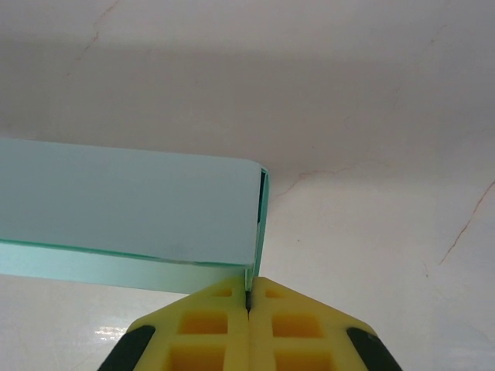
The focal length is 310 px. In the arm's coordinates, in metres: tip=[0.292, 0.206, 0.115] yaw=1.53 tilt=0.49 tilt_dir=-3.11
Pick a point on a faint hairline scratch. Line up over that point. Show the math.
Faint hairline scratch: at (492, 185)
Going straight down, the gripper lands at: (255, 241)
Offset right in the image ≈ 0.149 m
Offset up in the image ≈ 0.038 m
Image right, in the arm's axes = (cos(yaw), sin(yaw)) = (cos(1.53), sin(1.53)) = (0.041, 0.999)
Image up, in the arm's axes = (-sin(yaw), cos(yaw)) = (-0.999, 0.041)
Move = offset right * image right + offset up * image up = 0.149 * (0.041, 0.999) + 0.038 * (-0.999, 0.041) = (-0.032, 0.150) m
Goal = tip + move = (0.292, 0.206) + (-0.032, 0.150) = (0.260, 0.356) m
Length of the move = sqrt((-0.032)^2 + 0.150^2) = 0.153 m
Lined up to begin with (within 0.02 m)? 0.153 >= 0.02, so no
